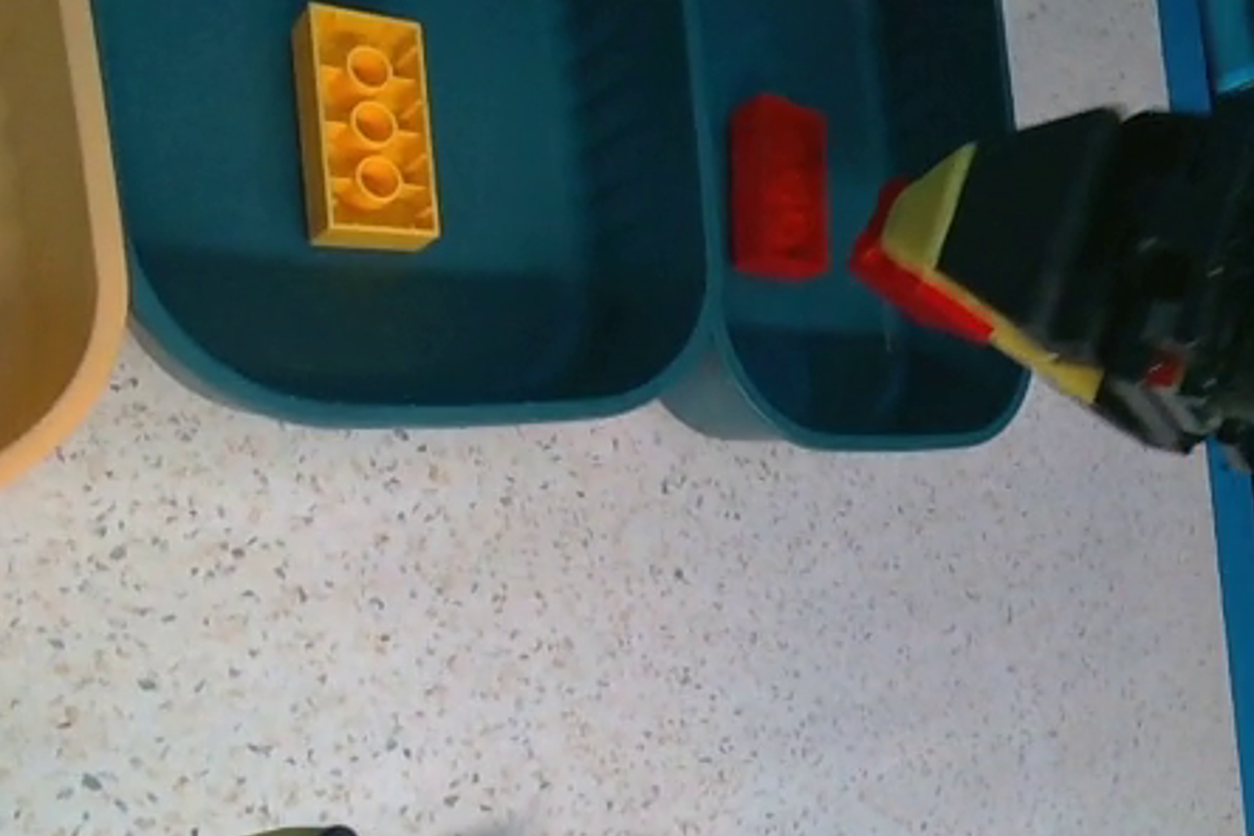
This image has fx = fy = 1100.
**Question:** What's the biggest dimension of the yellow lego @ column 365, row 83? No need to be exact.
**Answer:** I make the yellow lego @ column 365, row 83 about 0.07 meters.

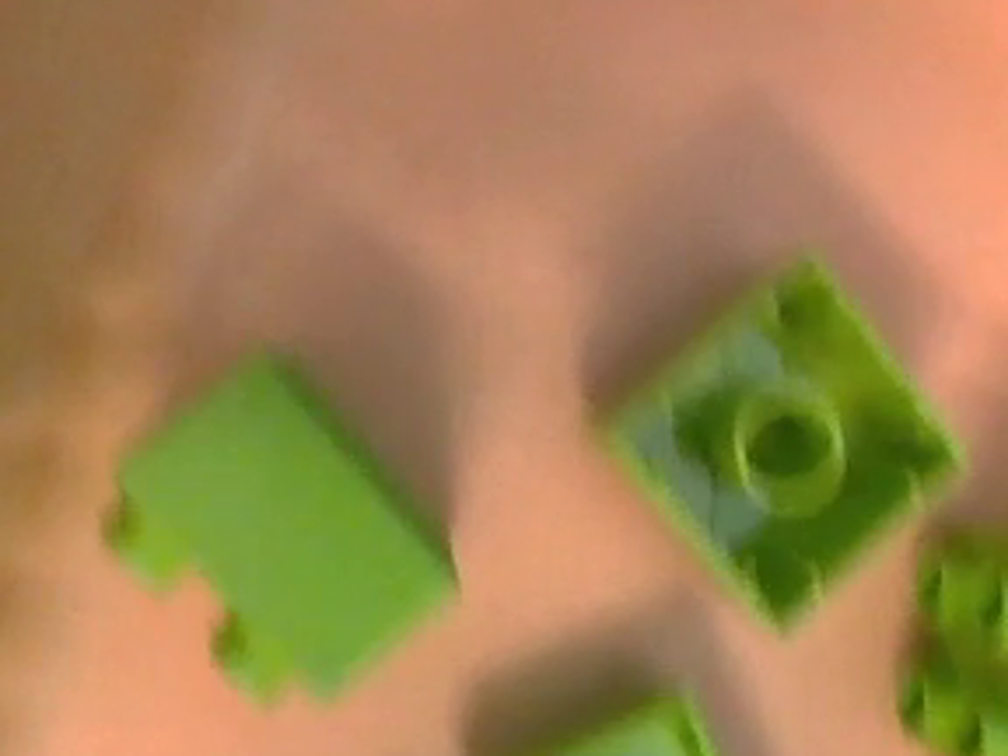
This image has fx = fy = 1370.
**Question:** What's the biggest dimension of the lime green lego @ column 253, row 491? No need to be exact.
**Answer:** I make the lime green lego @ column 253, row 491 about 0.03 meters.

